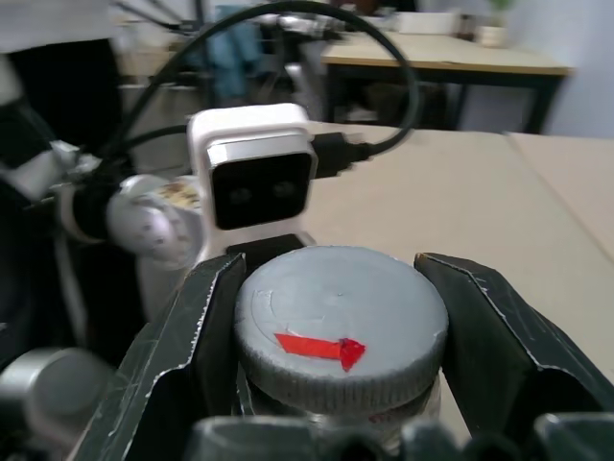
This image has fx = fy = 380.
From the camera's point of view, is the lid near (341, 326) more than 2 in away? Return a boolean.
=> true
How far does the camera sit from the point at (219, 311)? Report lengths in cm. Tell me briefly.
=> In this image, the depth of the point at (219, 311) is roughly 7.2 cm.
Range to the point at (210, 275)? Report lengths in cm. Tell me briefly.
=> The range from the camera to the point at (210, 275) is 8.0 cm.
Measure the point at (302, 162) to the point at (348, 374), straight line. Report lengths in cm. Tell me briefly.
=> The real-world distance between the point at (302, 162) and the point at (348, 374) is approximately 9.5 cm.
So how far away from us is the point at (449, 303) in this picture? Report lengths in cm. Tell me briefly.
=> In camera coordinates, the point at (449, 303) has a depth of 8.2 cm.
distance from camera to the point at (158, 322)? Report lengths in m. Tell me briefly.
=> In camera coordinates, the point at (158, 322) has a depth of 0.066 m.
